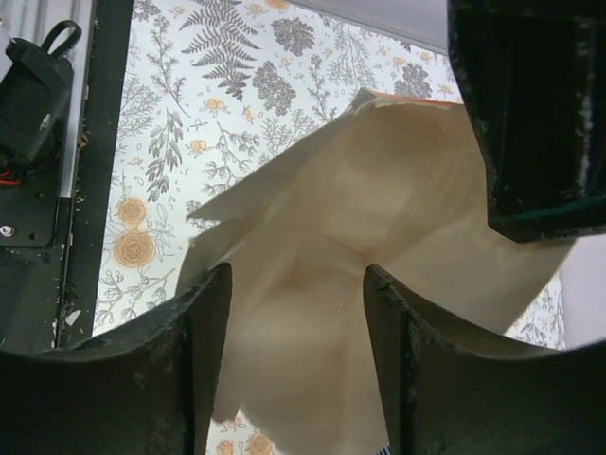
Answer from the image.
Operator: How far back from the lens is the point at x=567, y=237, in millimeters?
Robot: 94 mm.
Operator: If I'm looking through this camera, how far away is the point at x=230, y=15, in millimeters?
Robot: 475 mm.
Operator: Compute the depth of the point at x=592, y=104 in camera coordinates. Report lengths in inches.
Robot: 2.5 in.
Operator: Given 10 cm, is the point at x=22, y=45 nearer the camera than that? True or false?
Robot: False.
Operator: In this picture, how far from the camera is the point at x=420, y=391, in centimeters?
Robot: 8.0 cm.
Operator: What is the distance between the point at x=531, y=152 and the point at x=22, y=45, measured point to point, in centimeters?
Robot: 30.9 cm.
